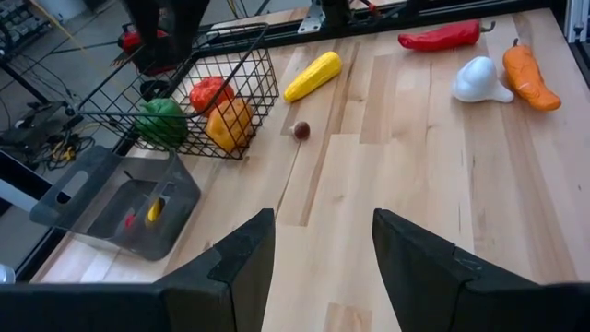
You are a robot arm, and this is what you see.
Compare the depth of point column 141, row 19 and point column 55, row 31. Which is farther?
point column 55, row 31

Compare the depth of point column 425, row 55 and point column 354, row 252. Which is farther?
point column 425, row 55

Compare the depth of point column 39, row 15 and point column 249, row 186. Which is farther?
point column 39, row 15

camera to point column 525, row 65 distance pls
0.379 meters

